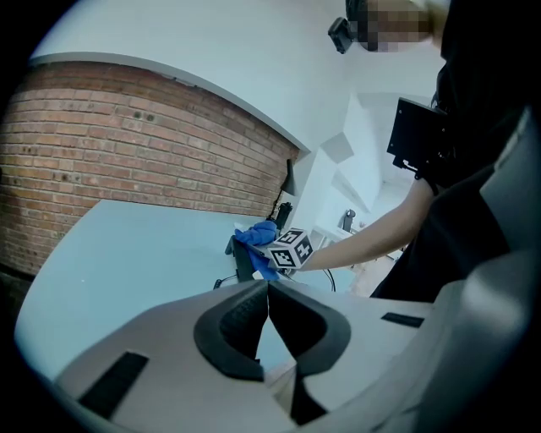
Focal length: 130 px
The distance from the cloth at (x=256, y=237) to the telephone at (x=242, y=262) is 0.093m.
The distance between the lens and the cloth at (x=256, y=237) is 0.345m.
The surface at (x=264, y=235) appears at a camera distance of 0.350m.
